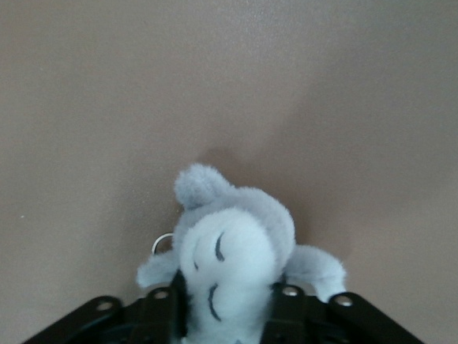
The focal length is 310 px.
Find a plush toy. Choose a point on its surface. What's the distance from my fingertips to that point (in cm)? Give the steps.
Where the fingertips would meet: pixel (232, 266), depth: about 16.4 cm
Plush toy: pixel (234, 247), depth: about 12.3 cm
Ahead = object depth - fingertip depth = 12.3 - 16.4 = -4.1 cm
Right of the fingertips: about 0.3 cm
Down from the fingertips: about -2.3 cm
Straight-line distance = sqrt(ahead^2 + right^2 + down^2) = sqrt((-4.1)^2 + 0.3^2 + (-2.3)^2) = 4.7 cm
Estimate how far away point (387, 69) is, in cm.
16.6
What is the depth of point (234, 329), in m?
0.12
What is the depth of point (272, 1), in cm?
16.0
